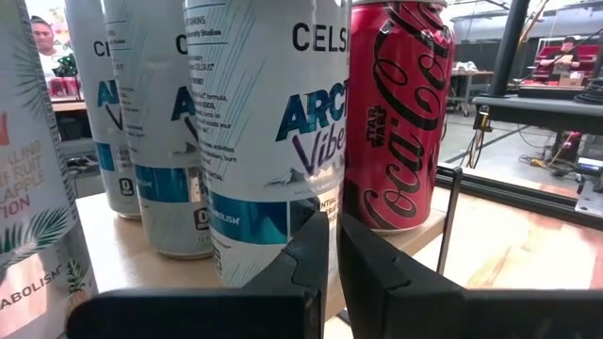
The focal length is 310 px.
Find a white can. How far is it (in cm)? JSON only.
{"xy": [268, 46], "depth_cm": 9.2}
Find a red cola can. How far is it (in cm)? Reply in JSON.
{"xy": [402, 39], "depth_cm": 13.7}
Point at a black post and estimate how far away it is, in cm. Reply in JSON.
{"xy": [510, 48], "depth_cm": 90.8}
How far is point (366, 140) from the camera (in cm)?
15.4
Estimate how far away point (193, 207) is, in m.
0.142
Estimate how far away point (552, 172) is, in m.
2.992
